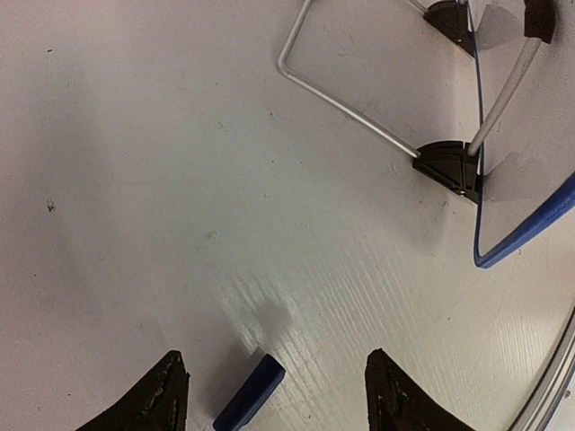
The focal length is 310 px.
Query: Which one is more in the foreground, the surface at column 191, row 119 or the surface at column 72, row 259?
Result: the surface at column 72, row 259
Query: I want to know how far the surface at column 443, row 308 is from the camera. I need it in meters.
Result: 0.167 metres
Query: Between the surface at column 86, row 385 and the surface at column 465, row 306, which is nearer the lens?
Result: the surface at column 86, row 385
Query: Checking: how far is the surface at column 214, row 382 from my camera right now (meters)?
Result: 0.116 metres
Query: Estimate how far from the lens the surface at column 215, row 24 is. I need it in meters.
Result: 0.142 metres
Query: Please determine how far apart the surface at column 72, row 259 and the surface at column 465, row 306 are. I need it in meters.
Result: 0.227 metres
